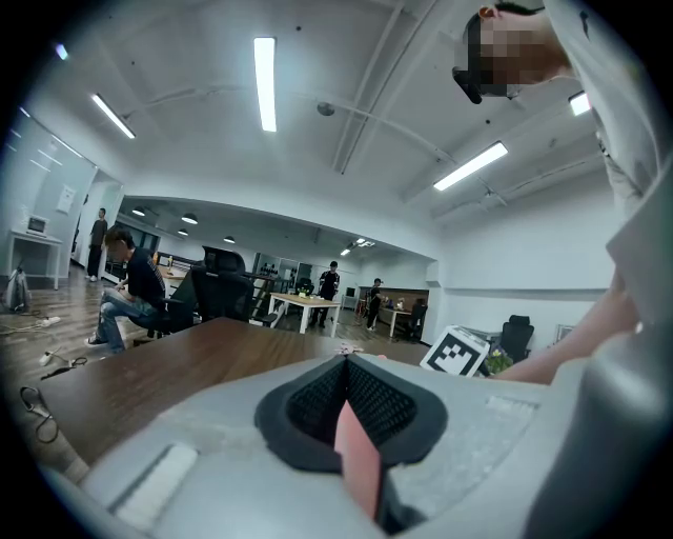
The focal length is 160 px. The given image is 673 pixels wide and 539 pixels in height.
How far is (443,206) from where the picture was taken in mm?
3065

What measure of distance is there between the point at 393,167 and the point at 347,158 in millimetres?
895

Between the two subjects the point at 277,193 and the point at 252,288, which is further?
the point at 277,193

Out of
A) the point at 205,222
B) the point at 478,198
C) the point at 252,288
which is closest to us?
the point at 252,288

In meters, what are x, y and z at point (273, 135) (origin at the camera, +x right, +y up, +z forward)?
(-1.246, 2.597, 2.281)

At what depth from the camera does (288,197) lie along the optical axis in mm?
2740

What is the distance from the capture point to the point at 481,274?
2.417m

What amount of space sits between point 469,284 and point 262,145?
5.087 metres

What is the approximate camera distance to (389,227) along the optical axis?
318.7 cm

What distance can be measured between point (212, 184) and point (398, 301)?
5.652 m

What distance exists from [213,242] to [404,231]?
18.159 ft

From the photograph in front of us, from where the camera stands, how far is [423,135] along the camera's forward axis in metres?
1.746

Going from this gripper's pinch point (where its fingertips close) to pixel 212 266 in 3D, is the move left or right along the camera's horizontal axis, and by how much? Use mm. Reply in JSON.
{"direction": "left", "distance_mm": 781}

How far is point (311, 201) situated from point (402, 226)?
77.99 inches

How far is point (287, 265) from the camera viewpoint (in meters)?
4.922

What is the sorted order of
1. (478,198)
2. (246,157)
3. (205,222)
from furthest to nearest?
(205,222), (246,157), (478,198)

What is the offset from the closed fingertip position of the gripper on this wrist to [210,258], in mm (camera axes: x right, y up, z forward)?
(-782, 141, 679)

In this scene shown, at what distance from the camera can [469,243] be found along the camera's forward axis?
274.1 centimetres

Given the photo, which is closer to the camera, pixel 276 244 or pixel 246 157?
pixel 246 157

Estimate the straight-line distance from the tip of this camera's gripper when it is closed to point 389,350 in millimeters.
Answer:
780

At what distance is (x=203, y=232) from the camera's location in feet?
13.503

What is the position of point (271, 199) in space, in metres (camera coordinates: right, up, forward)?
(-1.281, 1.382, 2.667)

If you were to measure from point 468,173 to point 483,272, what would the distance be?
184.8cm

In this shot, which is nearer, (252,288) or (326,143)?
(252,288)

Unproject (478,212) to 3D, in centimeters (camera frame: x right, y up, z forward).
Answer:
(288.1, 126.9, 253.2)

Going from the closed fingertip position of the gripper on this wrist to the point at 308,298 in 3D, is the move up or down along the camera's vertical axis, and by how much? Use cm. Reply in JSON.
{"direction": "down", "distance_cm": 42.0}

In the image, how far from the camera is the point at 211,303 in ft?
2.987
